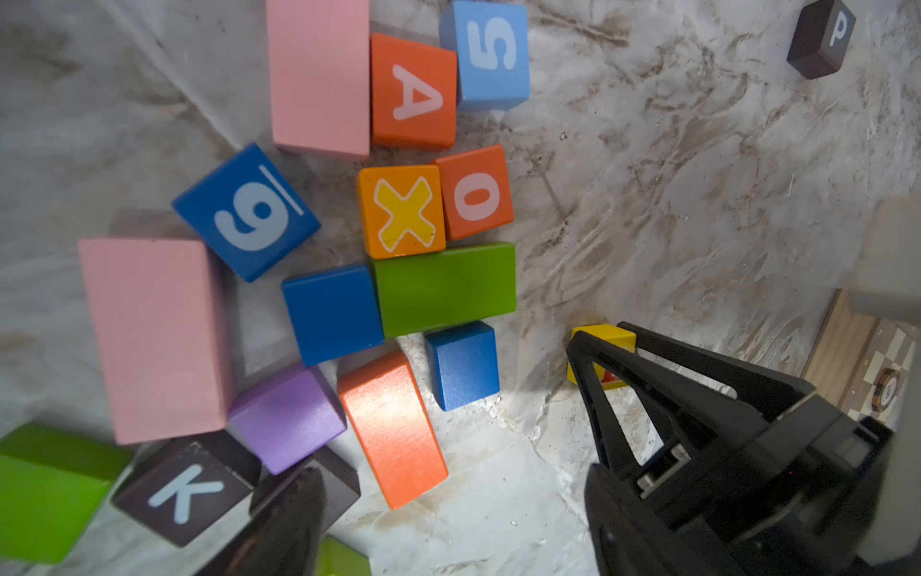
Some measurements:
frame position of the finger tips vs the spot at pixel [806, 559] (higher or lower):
Higher
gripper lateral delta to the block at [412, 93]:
Left: 0.015 m
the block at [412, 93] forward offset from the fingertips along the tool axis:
0.066 m
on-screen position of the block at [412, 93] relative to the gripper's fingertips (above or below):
Above
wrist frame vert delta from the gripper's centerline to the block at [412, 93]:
Up: 0.097 m
